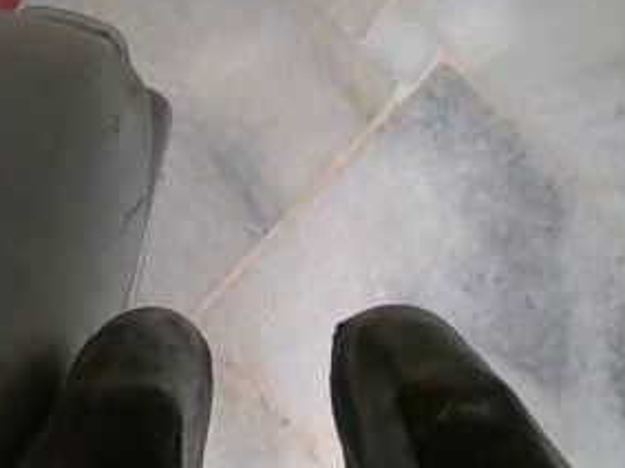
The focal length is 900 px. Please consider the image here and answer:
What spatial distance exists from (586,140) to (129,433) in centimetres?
53.6

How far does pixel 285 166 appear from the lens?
534 millimetres

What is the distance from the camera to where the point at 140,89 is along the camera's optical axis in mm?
194

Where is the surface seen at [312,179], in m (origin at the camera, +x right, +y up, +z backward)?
(-0.001, 0.032, -0.537)

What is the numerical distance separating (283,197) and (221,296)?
70 mm

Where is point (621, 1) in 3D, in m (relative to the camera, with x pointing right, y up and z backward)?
(0.184, 0.140, -0.565)

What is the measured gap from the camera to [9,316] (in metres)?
0.092

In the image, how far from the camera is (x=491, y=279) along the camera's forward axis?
0.557 metres

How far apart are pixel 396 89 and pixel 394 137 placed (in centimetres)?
2.9

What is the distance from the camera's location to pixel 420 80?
549 millimetres

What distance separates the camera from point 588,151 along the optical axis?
0.566m

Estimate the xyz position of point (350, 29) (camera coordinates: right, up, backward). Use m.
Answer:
(0.021, 0.120, -0.540)

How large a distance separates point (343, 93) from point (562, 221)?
0.512 feet

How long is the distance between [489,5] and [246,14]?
0.146 metres

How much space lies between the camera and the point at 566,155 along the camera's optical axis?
1.851 ft

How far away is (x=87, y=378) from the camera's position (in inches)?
2.92

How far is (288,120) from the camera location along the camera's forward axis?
53.4 cm

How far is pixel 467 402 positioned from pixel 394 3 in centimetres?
49.8
